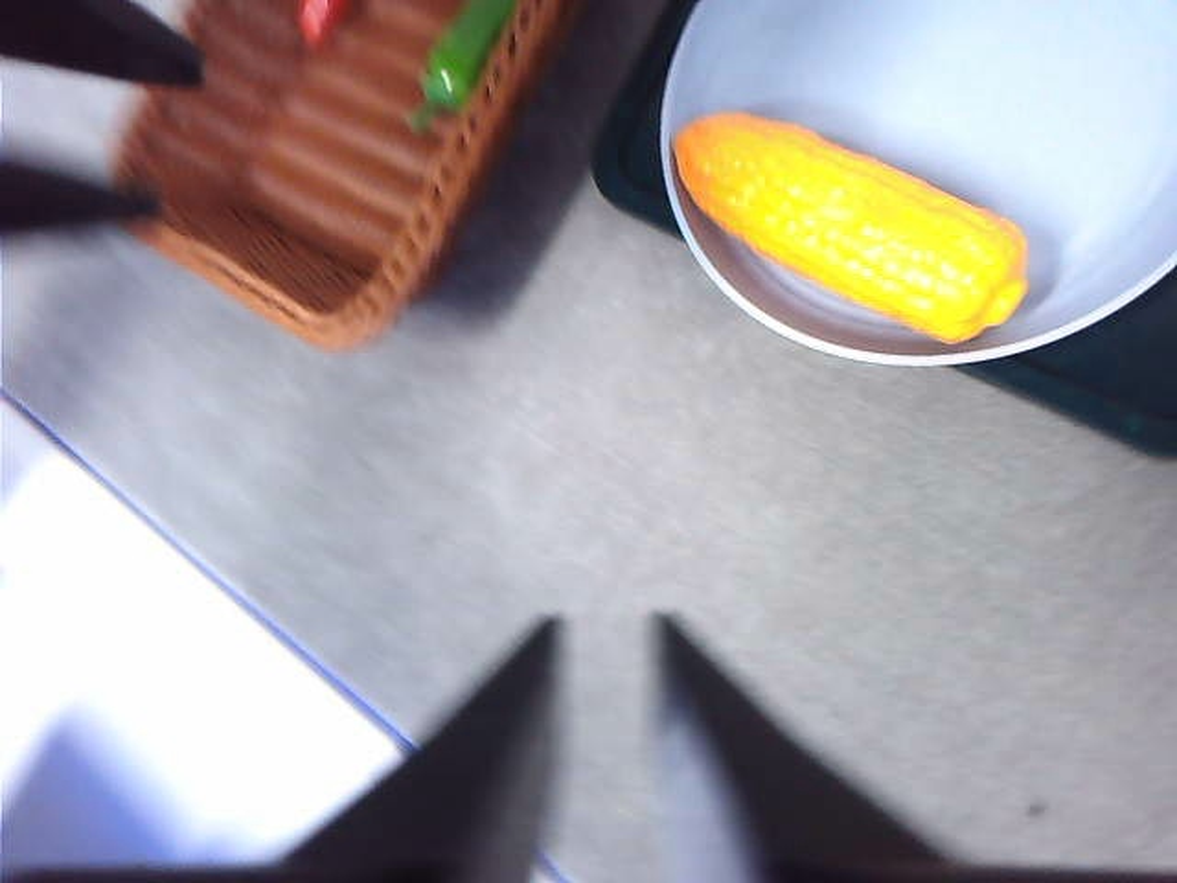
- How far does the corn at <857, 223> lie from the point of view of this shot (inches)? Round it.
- It's roughly 11 in from the lens.
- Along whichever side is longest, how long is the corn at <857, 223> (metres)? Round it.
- It comes to about 0.14 m.
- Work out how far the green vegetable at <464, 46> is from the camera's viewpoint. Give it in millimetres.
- Looks like 356 mm.
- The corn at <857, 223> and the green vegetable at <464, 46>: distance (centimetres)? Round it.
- ~19 cm
